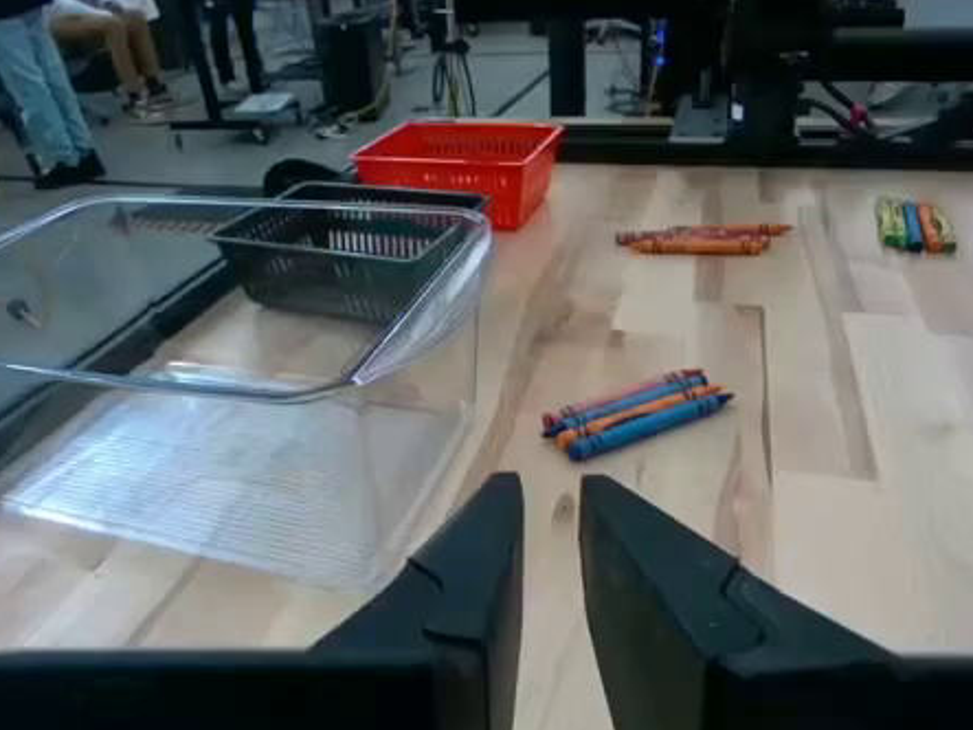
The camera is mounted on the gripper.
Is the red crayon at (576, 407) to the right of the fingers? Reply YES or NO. YES.
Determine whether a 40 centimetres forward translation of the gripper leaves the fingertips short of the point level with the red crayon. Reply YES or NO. NO.
